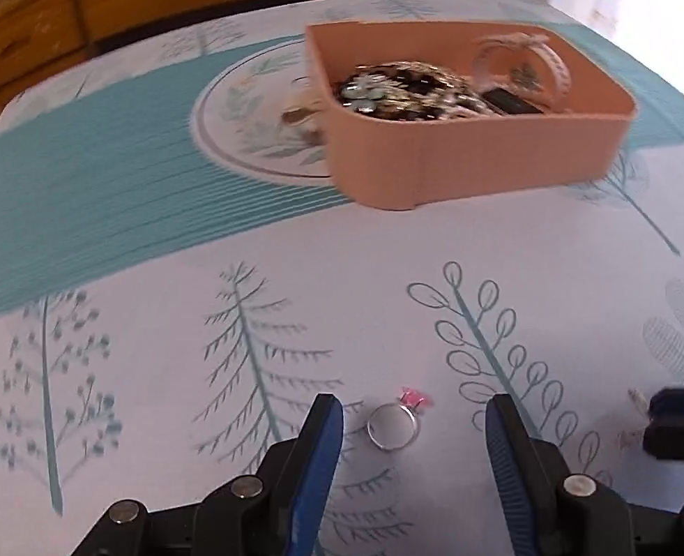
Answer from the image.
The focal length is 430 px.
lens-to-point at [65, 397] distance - 15 cm.
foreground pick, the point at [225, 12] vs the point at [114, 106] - The point at [114, 106].
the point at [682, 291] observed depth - 16 cm.
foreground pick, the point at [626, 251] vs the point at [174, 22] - The point at [626, 251].
